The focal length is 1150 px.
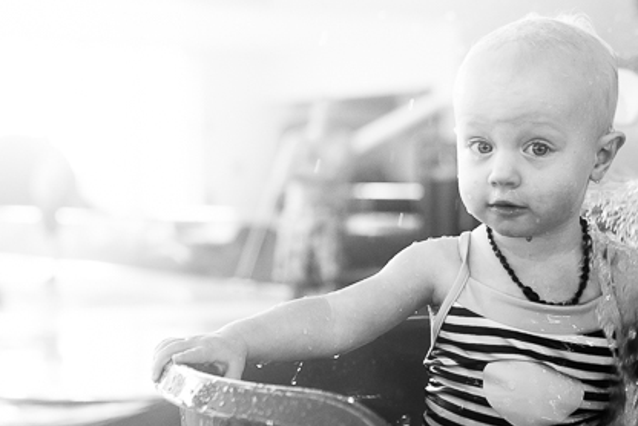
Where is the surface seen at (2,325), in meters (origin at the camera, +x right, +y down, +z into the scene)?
(-1.66, 0.60, 6.15)

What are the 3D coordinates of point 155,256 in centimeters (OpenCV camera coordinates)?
(-135, 36, 961)

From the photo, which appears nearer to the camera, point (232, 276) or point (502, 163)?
point (502, 163)

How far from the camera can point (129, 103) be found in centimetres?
1122

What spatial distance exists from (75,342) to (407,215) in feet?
7.74

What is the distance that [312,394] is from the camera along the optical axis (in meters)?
0.76

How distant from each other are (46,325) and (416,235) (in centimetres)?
195

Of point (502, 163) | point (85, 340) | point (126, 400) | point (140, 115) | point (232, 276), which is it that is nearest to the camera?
point (502, 163)

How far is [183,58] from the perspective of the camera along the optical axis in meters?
11.9

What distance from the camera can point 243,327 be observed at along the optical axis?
40.0 inches

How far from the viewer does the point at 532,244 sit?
112 cm

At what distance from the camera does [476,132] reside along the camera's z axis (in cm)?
101

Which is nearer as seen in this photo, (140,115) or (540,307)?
(540,307)

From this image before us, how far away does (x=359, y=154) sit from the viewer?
311 inches

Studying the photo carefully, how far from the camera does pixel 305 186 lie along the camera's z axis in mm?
6015

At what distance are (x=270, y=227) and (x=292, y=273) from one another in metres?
2.43

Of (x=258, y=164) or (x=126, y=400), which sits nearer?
(x=126, y=400)

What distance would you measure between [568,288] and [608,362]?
0.08 metres

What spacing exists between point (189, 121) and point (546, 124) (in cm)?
1122

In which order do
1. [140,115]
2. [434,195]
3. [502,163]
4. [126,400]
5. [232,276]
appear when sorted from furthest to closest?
[140,115] → [232,276] → [434,195] → [126,400] → [502,163]

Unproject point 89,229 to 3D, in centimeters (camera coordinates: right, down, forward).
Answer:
(-205, 15, 1045)

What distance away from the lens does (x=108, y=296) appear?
7.54 meters

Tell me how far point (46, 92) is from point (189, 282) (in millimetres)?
1801
